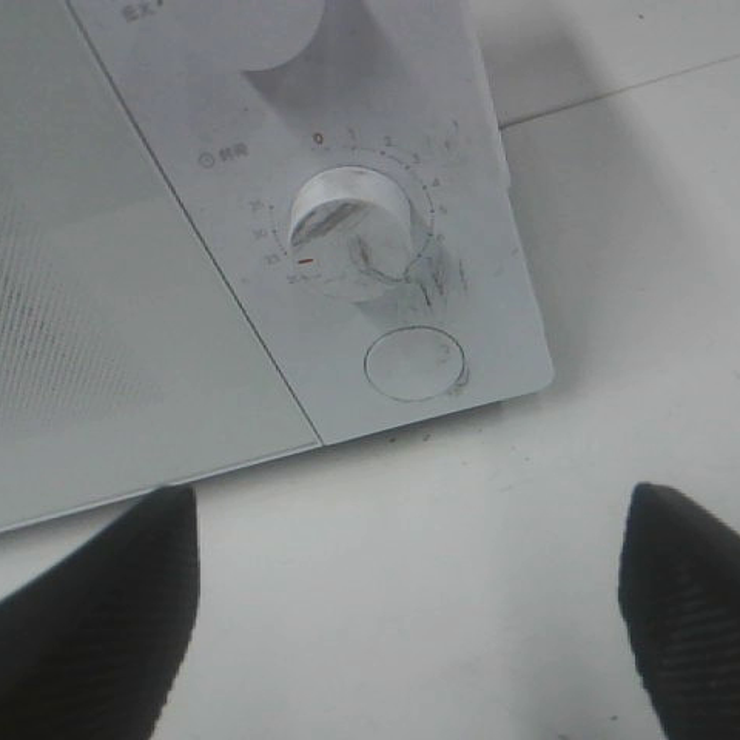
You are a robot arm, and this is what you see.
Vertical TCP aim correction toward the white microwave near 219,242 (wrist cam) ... Up
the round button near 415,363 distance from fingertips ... 15.2 cm
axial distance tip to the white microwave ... 13.2 cm
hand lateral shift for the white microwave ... 5.6 cm to the left
